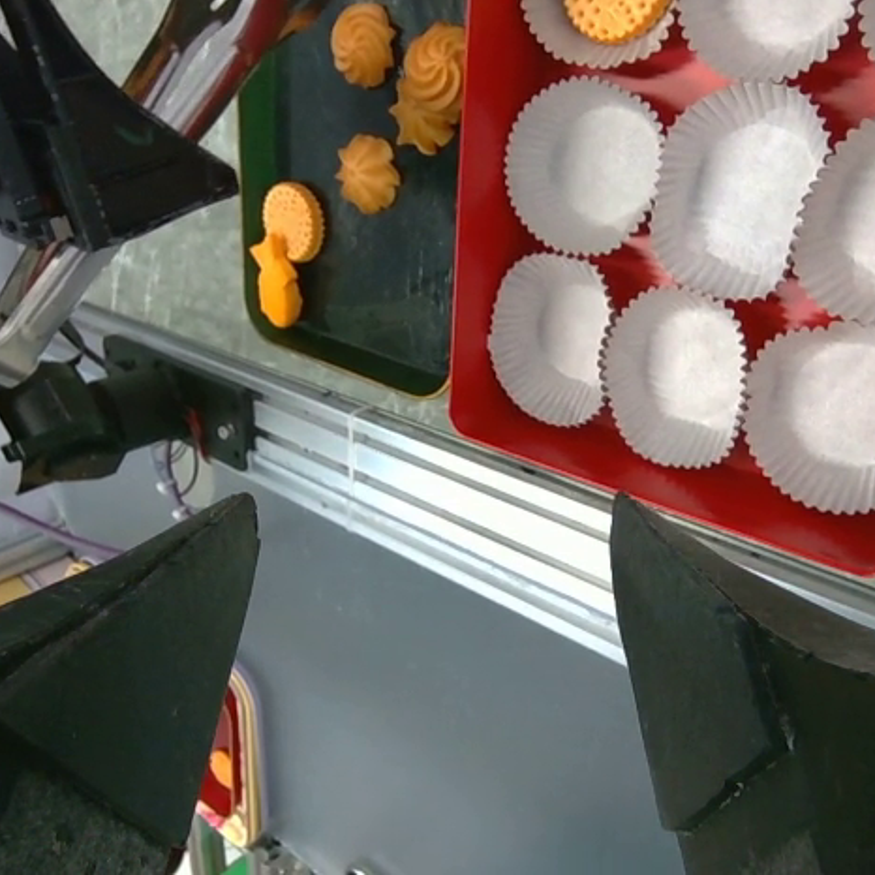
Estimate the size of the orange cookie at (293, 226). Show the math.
True span ≈ 4.8 cm
Opposite edges: (293, 183), (293, 261)
Apparent span = 261 - 183 = 78 px
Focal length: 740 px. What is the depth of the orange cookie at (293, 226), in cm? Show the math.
Depth = focal length × true span / apparent span = 740 × 4.8 / 78 = 45.5 cm
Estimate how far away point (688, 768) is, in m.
0.10
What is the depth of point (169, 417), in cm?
59.2
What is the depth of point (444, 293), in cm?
41.6
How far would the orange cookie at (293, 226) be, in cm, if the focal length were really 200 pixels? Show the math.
Depth = focal length × true span / apparent span = 200 × 4.8 / 78 = 12.3 cm
